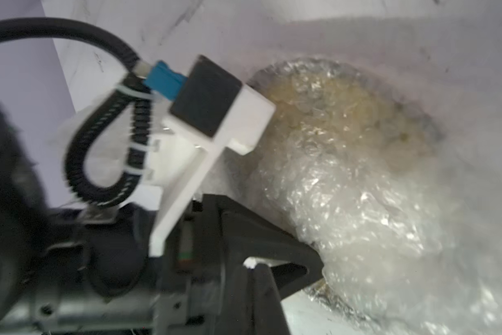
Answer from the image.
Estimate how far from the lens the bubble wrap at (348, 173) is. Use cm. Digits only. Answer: 16.9
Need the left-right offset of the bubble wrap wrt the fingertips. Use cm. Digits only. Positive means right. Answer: 5.9
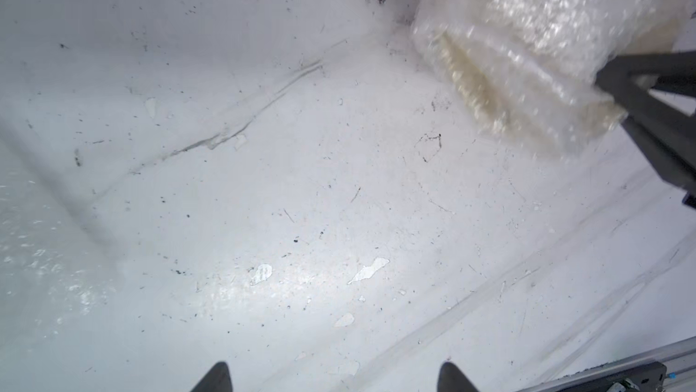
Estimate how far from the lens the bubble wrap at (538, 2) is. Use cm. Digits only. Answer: 15.7
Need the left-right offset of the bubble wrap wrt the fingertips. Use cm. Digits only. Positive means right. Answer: 10.0
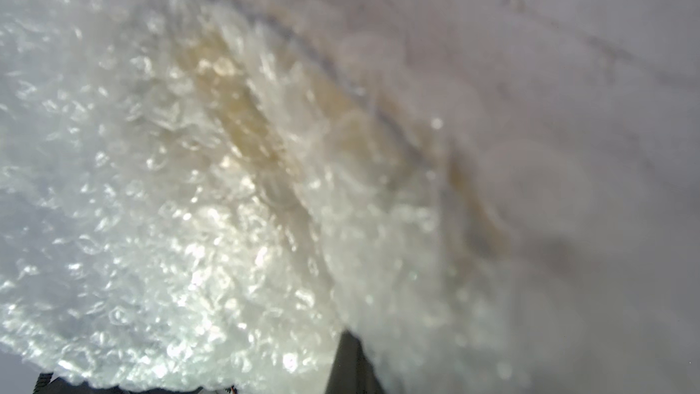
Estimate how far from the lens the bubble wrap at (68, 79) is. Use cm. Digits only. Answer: 8.3
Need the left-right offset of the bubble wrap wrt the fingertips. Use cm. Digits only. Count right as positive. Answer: -7.3
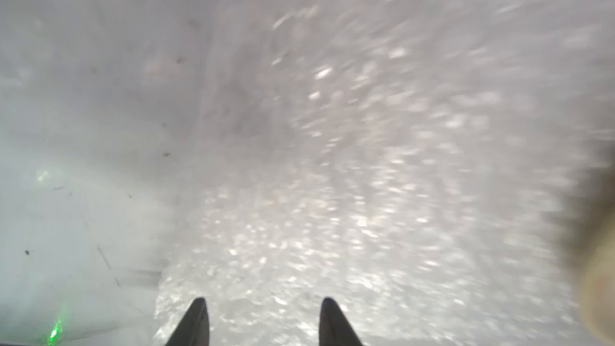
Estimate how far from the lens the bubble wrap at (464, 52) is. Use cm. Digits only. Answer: 7.3
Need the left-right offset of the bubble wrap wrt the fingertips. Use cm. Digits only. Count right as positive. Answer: 4.6
